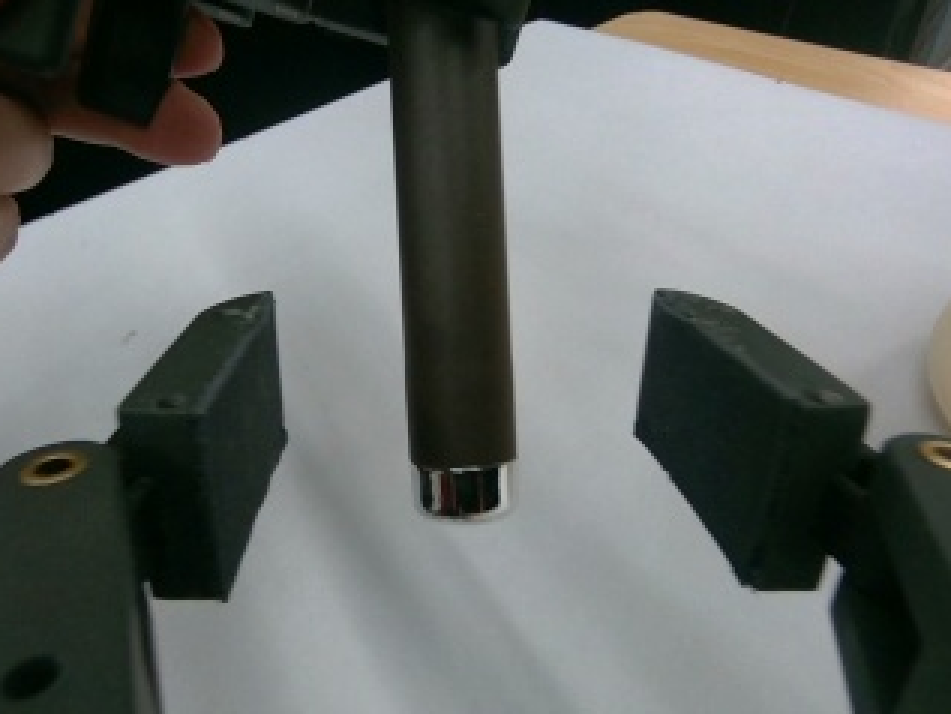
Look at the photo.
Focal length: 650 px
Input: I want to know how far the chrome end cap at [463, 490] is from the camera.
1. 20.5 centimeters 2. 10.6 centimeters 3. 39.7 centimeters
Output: 2
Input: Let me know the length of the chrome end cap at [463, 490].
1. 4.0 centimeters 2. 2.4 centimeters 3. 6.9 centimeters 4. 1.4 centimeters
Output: 4
